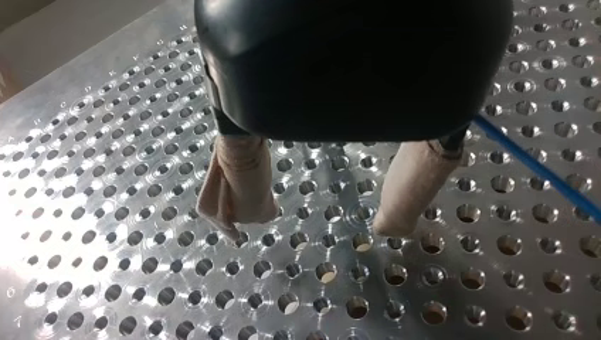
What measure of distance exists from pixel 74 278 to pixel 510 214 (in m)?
0.201

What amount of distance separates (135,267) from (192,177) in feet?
0.175

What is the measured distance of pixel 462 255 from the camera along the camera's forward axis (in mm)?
168

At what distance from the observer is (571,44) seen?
0.219 metres

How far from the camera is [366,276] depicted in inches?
6.84

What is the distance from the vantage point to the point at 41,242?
0.230 m

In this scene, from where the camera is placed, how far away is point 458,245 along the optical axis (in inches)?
6.73

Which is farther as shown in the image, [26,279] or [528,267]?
[26,279]

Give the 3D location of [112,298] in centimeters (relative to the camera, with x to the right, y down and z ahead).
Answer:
(-8.9, 5.3, 19.9)

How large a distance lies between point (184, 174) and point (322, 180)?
0.077 meters

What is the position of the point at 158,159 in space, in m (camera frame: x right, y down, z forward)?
(-0.083, -0.014, 0.244)

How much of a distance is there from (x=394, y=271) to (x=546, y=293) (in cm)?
5.4

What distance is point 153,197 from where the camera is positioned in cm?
22.8

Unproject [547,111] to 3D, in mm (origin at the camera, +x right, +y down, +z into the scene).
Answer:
(110, -33, 196)

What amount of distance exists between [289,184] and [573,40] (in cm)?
16.0

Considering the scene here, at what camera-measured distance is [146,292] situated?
19.6cm

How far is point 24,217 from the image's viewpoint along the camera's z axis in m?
0.244

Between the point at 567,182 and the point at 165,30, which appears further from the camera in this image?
the point at 165,30

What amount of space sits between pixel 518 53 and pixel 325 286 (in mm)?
155

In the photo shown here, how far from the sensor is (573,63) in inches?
8.23

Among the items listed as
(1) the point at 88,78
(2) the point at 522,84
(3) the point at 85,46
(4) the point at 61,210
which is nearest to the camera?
(2) the point at 522,84

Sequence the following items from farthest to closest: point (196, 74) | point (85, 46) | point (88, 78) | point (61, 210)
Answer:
1. point (85, 46)
2. point (88, 78)
3. point (196, 74)
4. point (61, 210)
